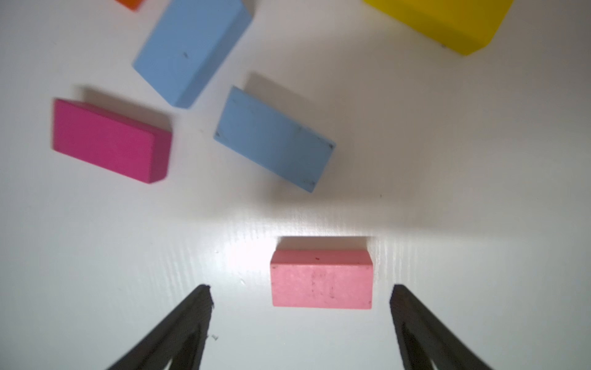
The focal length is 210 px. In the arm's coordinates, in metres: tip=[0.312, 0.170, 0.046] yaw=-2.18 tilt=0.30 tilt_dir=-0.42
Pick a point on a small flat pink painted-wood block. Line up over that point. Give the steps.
Small flat pink painted-wood block: pixel (322, 278)
Where the gripper would land: (301, 269)
Error right in the image: about 0.012 m
Error up in the image: about -0.005 m
Image right, in the arm's axes = (cos(yaw), sin(yaw)) = (cos(-2.18), sin(-2.18)) = (-0.572, -0.820)
Image up, in the arm's axes = (-sin(yaw), cos(yaw)) = (0.820, -0.572)
Move = error right * image right + error up * image up = 0.012 * (-0.572, -0.820) + (-0.005) * (0.820, -0.572) = (-0.011, -0.007) m
New position = tip + move = (0.312, 0.170) + (-0.011, -0.007) = (0.301, 0.163) m
Distance to move = sqrt((-0.011)^2 + (-0.007)^2) = 0.013 m
Lined up to begin with (within 0.02 m)? 0.013 < 0.02, so yes
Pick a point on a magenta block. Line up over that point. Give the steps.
Magenta block: pixel (109, 140)
Where the gripper would land: (301, 269)
Error right in the image: about -0.106 m
Error up in the image: about 0.068 m
Image right, in the arm's axes = (cos(yaw), sin(yaw)) = (cos(-2.18), sin(-2.18)) = (-0.572, -0.820)
Image up, in the arm's axes = (-sin(yaw), cos(yaw)) = (0.820, -0.572)
Move = error right * image right + error up * image up = -0.106 * (-0.572, -0.820) + 0.068 * (0.820, -0.572) = (0.116, 0.048) m
New position = tip + move = (0.312, 0.170) + (0.116, 0.048) = (0.428, 0.218) m
Distance to move = sqrt(0.116^2 + 0.048^2) = 0.126 m
Lined up to begin with (within 0.02 m)? 0.126 >= 0.02, so no
